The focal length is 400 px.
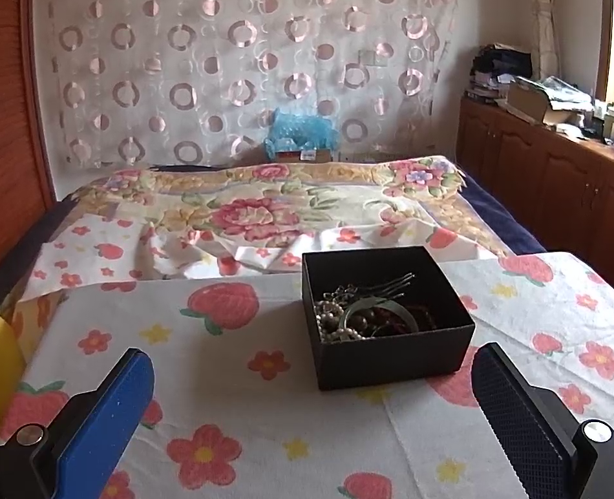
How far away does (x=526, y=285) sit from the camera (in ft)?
1.411

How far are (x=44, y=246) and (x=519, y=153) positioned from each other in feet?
6.484

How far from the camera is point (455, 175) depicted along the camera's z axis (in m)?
1.420

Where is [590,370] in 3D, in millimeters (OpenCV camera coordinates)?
(278, 121, 306)

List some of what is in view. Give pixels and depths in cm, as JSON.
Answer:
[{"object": "floral quilt", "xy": [262, 206], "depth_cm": 126.5}, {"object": "flowered white cloth", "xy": [262, 497], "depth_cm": 22.8}, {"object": "black open box", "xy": [388, 351], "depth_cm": 29.3}]

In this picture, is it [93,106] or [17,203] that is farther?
[93,106]

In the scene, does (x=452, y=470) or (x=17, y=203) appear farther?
(x=17, y=203)

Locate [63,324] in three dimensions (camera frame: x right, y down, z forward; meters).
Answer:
(-0.259, 0.082, 0.362)

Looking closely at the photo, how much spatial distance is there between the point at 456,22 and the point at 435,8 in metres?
0.173

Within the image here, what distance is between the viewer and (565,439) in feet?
0.205

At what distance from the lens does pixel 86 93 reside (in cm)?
181.8

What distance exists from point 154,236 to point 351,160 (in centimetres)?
146.3

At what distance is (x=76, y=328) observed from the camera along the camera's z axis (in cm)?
35.8

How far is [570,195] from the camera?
1.397 metres

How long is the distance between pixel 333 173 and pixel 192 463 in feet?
4.295

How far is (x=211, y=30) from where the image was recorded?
5.869 feet

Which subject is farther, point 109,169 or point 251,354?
point 109,169

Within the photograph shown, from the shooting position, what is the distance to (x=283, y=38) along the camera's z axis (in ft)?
6.190
